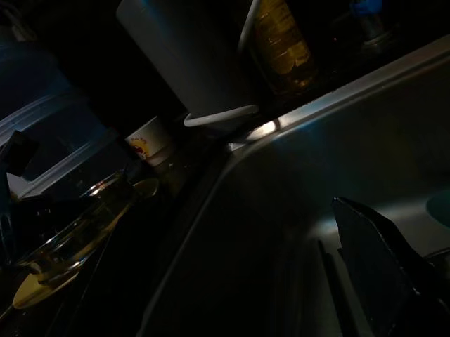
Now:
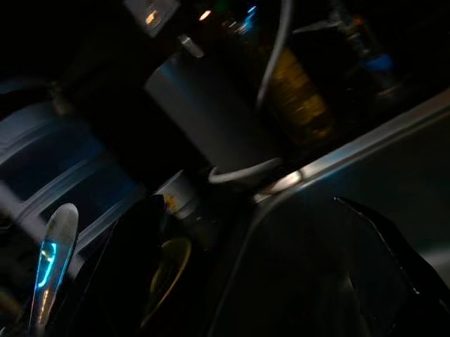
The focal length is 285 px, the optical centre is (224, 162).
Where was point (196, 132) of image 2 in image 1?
[171, 71]
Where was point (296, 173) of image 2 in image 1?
[273, 123]
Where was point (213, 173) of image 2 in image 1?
[188, 118]
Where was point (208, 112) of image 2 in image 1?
[185, 49]
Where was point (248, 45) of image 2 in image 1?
out of view
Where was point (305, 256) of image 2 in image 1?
[273, 205]
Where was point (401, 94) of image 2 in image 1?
[387, 44]
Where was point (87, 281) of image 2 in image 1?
on the gripper
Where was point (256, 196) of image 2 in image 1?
[231, 145]
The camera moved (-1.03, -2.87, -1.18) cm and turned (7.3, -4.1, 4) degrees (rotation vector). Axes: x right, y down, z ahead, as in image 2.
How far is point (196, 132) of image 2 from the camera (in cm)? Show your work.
Match in image 1: (171, 71)
Lens distortion: small
With the camera's turn undone = (171, 71) rotated by (-7.3, 4.1, -4) degrees = (188, 113)
Shift in y = 113 - 132 = -19 px
Pixels from centre = 113 - 162 = -49 px
Depth = (focal length * move down - pixels from centre * move ahead) / shift = (285 * (-2.87) - (-49) * (-1.18)) / (-19) = (-817.95 - 57.82) / (-19) = -875.77 / (-19) = 46.1 cm
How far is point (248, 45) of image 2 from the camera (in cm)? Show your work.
Match in image 1: out of view, so can't triangulate
Depth: about 43.6 cm
